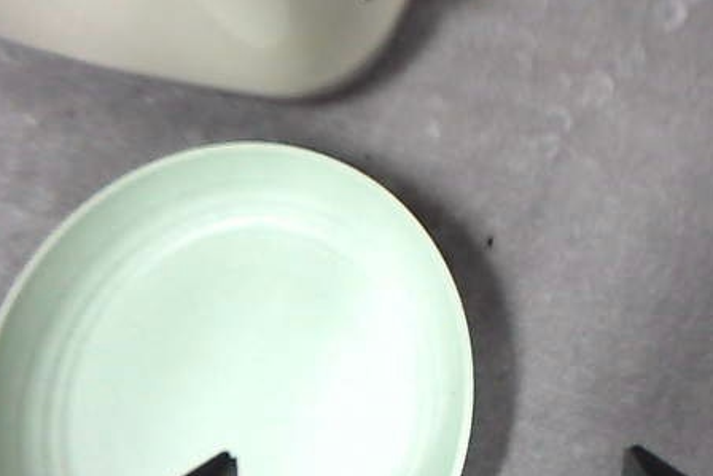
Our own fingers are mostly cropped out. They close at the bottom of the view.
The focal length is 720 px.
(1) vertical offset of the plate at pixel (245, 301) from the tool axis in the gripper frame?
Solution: Down by 3.6 cm
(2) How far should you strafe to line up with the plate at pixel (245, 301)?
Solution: Left by 7.6 cm
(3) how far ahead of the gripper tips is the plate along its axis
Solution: 17.2 cm
